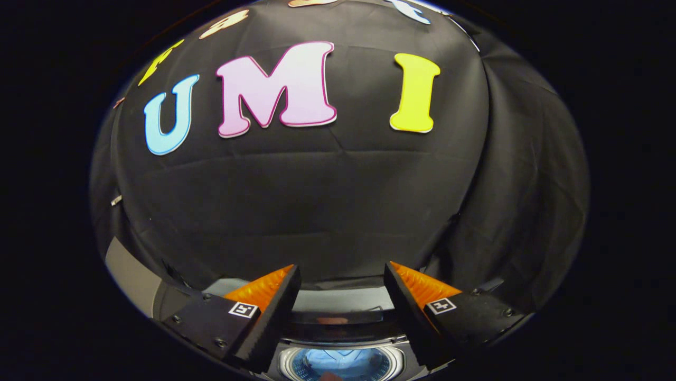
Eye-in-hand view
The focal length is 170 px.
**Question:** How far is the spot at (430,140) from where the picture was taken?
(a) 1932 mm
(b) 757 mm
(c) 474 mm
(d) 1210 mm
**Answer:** (c) 474 mm

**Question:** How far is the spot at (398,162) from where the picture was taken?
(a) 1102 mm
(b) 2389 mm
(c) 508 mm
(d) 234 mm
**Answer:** (c) 508 mm

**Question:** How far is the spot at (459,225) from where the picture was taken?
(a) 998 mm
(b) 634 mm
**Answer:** (b) 634 mm

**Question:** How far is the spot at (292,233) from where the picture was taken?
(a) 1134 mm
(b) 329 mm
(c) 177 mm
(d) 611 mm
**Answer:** (d) 611 mm

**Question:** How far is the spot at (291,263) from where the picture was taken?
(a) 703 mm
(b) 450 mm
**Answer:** (a) 703 mm

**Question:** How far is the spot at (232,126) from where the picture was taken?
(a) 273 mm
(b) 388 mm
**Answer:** (b) 388 mm

